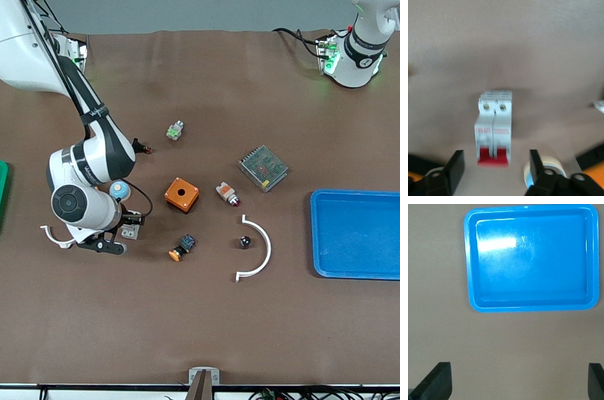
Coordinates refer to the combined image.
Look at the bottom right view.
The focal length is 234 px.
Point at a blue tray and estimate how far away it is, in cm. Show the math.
Position in the image: (532, 303)
Edges: (466, 260), (599, 255)
Size in pixels = sqrt((599 - 466)^2 + (260 - 255)^2) = 133 px
Physical size: about 33.3 cm
Distance = focal length * physical size / size in pixels = 234 * 33.3 / 133 = 58.6 cm
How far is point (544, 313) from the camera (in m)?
0.629
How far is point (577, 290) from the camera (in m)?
0.618
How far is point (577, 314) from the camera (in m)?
0.626
